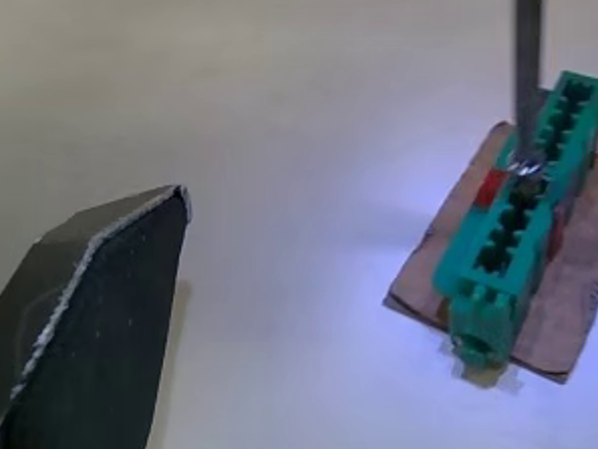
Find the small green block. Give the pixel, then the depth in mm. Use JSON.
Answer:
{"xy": [526, 216], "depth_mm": 102}

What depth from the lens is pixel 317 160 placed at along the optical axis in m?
0.130

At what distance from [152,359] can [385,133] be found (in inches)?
2.27

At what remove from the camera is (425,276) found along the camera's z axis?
113mm

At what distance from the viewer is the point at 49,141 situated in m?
0.141

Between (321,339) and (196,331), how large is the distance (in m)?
0.017

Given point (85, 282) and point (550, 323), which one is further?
point (550, 323)

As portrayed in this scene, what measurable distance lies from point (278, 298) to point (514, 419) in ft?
0.120

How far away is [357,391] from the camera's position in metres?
0.106

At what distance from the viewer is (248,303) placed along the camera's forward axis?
116 mm

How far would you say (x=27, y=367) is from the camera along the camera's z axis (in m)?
0.066

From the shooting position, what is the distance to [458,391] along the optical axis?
104 millimetres

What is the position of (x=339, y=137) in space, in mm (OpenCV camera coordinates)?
(7, -14, 132)

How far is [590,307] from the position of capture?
0.107m

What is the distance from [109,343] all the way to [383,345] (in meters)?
0.042

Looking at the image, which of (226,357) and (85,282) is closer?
(85,282)

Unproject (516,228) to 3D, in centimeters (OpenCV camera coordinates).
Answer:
(2.9, 0.1, 10.4)

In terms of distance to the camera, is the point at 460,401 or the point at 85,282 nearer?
the point at 85,282
